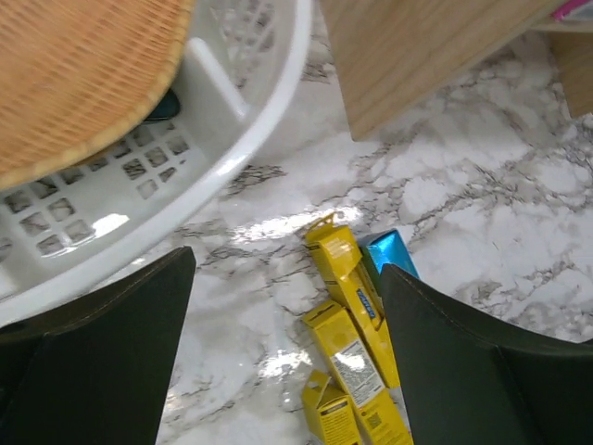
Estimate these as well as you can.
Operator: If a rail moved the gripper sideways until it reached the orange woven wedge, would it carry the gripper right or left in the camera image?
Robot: left
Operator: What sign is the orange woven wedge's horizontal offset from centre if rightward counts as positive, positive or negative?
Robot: negative
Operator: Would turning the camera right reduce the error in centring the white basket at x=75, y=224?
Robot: no
